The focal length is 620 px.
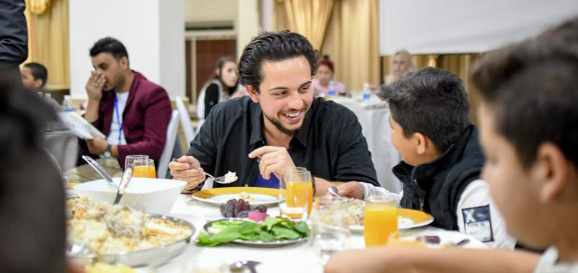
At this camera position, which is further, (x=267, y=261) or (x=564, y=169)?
(x=267, y=261)

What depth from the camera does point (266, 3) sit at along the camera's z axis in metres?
11.8

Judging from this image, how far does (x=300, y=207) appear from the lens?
67.6 inches

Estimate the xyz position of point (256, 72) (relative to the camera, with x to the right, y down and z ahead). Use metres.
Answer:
(-0.13, -0.26, 2.57)

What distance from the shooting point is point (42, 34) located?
989 cm

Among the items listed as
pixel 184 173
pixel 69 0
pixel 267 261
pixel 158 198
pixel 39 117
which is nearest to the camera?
pixel 39 117

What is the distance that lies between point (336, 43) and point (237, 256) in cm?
1031

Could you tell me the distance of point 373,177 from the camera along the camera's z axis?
2.46 meters

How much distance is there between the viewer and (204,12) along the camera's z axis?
514 inches

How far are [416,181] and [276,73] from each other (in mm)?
810

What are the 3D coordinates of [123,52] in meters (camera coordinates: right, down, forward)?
(-1.14, -0.58, 4.29)

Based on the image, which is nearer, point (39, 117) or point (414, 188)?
point (39, 117)

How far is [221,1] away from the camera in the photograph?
42.5 feet

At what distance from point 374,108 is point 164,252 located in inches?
180

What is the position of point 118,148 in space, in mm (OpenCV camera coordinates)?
(-1044, 73, 3832)

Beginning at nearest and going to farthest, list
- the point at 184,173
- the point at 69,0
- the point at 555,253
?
the point at 555,253, the point at 184,173, the point at 69,0

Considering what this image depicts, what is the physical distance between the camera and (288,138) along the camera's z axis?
2.60 meters

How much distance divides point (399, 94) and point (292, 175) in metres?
0.59

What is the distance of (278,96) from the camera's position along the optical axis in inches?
97.1

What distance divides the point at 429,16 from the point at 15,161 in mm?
7564

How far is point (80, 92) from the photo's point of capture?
21.4 feet

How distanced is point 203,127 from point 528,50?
6.58ft

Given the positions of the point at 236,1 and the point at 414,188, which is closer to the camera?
the point at 414,188
